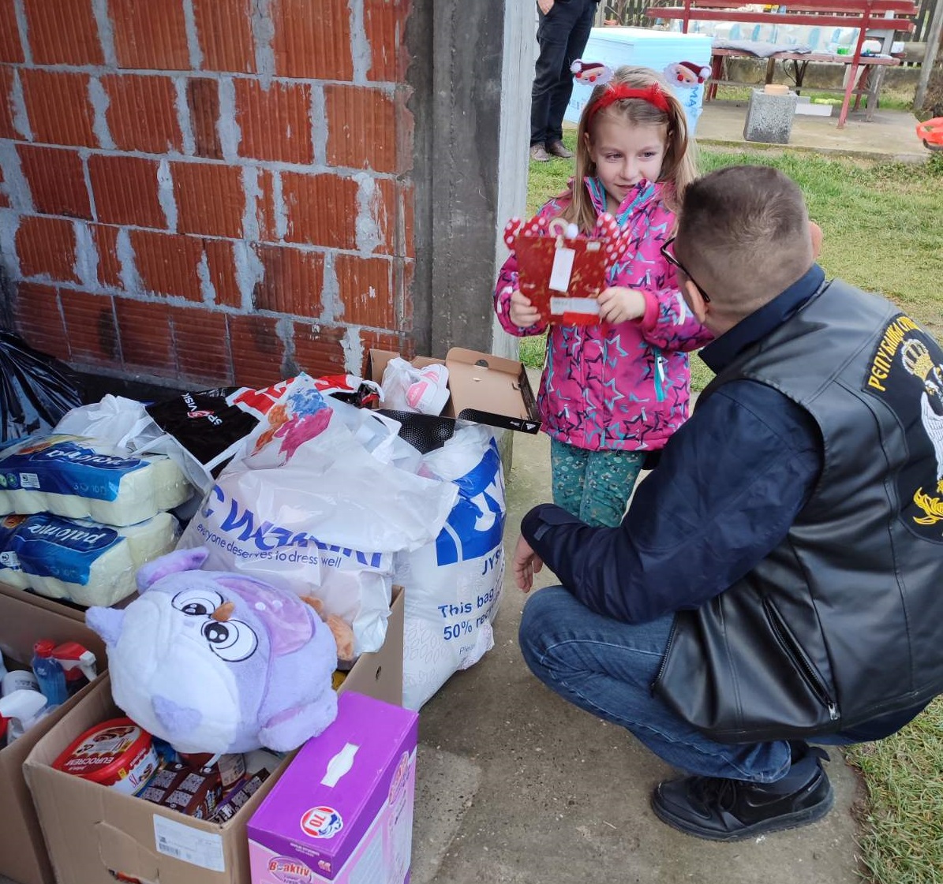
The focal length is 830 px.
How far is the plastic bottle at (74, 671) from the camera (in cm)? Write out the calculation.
Edges: (62, 643), (82, 688)
True size: about 10.1 cm
Apparent size = sqrt((82 - 62)^2 + (688 - 643)^2) = 49 px
Distance = focal length * true size / apparent size = 830 * 10.1 / 49 = 171.1 cm
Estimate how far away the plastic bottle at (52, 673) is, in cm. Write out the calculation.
Edges: (39, 640), (58, 706)
True size: about 13.7 cm
Apparent size = sqrt((58 - 39)^2 + (706 - 640)^2) = 69 px
Distance = focal length * true size / apparent size = 830 * 13.7 / 69 = 164.8 cm
